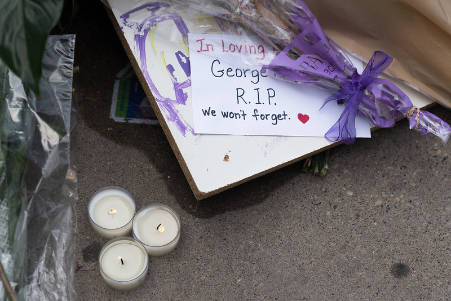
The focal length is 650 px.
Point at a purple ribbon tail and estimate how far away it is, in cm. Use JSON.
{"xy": [345, 121], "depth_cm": 90.7}
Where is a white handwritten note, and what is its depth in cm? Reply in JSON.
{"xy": [254, 92], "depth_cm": 91.2}
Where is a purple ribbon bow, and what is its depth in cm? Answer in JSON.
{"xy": [356, 97], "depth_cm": 90.8}
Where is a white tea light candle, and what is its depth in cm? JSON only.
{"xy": [111, 212], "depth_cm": 87.8}
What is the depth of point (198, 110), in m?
0.887
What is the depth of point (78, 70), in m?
0.971
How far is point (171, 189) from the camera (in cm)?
94.6
